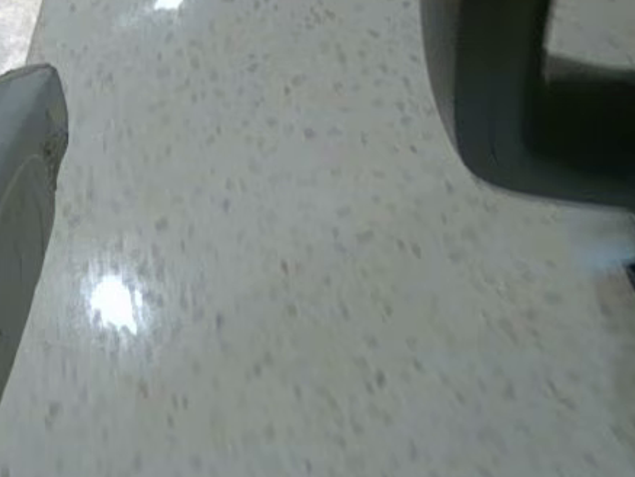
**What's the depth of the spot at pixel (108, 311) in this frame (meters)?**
It's roughly 0.291 m from the lens.

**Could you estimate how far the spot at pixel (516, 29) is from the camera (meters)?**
Around 0.140 m.

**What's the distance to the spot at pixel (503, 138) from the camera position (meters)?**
Its depth is about 0.166 m.

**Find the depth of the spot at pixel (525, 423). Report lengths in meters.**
About 0.262 m from the camera.

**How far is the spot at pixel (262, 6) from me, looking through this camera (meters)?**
Depth: 0.328 m.

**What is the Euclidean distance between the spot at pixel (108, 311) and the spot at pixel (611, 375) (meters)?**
About 0.147 m.

